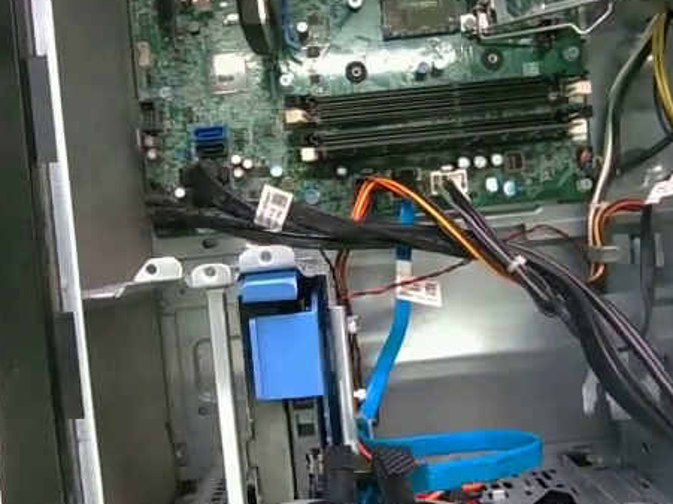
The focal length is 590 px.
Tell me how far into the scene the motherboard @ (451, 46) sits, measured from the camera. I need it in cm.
Approx. 32.5 cm.

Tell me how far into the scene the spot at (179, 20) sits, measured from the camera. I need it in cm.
Approx. 32.2 cm.

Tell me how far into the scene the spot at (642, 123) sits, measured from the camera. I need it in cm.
Approx. 33.5 cm.

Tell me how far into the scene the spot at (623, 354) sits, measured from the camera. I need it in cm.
Approx. 24.4 cm.

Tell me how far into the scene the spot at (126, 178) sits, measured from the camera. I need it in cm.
Approx. 27.4 cm.

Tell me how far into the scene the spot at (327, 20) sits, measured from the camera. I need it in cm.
Approx. 32.4 cm.

